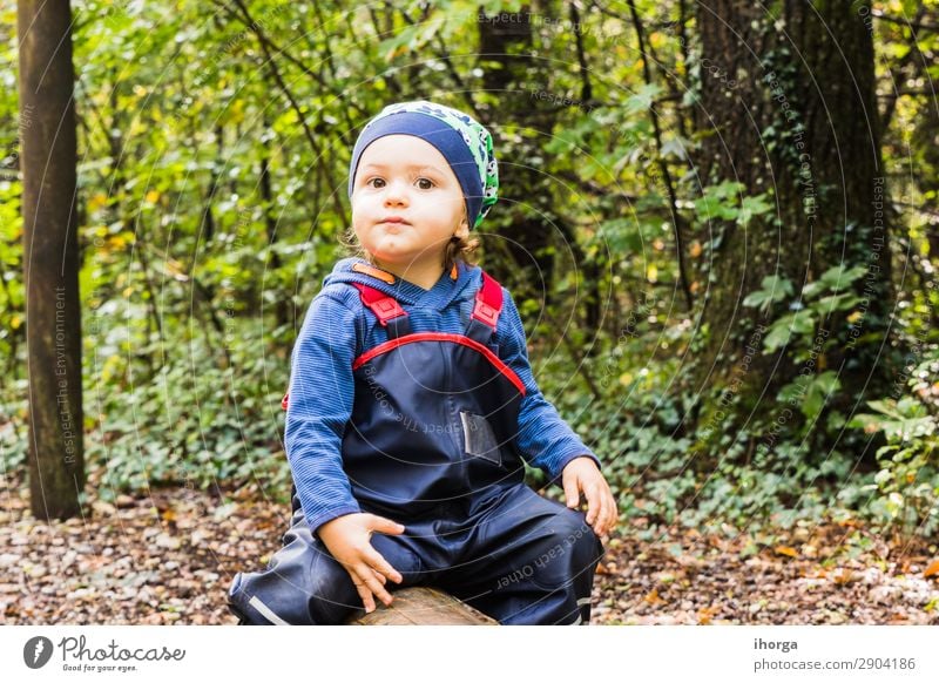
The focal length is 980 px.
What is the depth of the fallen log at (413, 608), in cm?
180.0
